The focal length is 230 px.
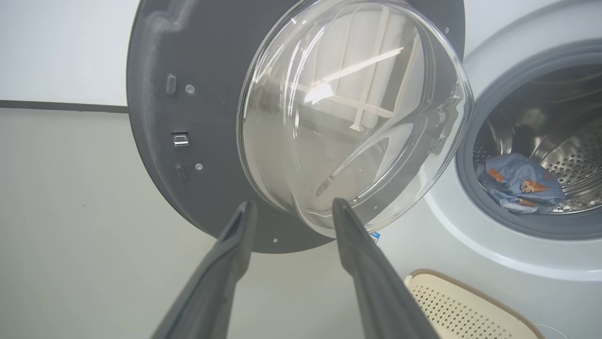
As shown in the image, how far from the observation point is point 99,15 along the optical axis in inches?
35.30

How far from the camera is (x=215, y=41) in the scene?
0.172m

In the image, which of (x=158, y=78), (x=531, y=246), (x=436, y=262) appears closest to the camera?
(x=158, y=78)

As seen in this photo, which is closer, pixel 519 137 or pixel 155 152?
pixel 155 152

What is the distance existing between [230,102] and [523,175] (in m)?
0.591

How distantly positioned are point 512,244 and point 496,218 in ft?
0.201

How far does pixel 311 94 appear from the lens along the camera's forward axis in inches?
8.30

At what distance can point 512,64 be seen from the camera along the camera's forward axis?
1.174ft

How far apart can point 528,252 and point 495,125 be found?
14.56 inches

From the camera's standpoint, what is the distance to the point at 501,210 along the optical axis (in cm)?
43.4

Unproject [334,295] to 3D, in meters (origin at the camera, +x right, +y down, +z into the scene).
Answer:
(0.081, 0.320, 0.554)

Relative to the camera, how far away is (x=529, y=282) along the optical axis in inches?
16.76

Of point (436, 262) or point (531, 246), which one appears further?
point (436, 262)

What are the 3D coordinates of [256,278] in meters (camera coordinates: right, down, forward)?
(-0.110, 0.278, 0.557)

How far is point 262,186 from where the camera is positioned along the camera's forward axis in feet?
0.819

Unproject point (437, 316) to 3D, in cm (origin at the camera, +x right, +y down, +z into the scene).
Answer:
(32.2, 35.9, 52.6)

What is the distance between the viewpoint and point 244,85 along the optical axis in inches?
7.64

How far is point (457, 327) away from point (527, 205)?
0.314 m

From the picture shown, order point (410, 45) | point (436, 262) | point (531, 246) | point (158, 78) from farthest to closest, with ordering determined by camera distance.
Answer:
point (436, 262) → point (531, 246) → point (410, 45) → point (158, 78)

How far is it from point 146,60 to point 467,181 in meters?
0.544

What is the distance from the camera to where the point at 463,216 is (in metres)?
0.479

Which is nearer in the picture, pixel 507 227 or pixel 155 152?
pixel 155 152

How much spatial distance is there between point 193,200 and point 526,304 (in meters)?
0.655
